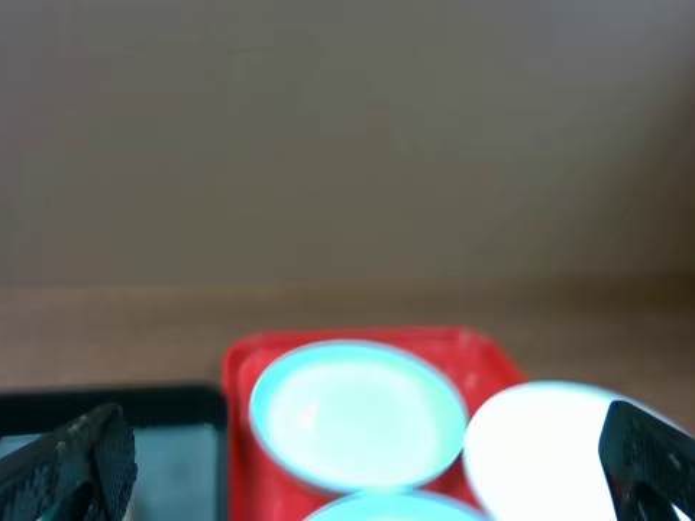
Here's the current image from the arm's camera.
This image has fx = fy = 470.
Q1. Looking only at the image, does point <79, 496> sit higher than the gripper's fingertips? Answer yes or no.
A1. no

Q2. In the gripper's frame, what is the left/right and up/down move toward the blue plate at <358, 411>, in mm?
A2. 8 left and 237 down

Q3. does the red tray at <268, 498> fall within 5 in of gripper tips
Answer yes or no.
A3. no

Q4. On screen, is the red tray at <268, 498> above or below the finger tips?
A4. below

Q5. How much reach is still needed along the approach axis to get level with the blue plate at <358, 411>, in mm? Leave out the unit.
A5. 251

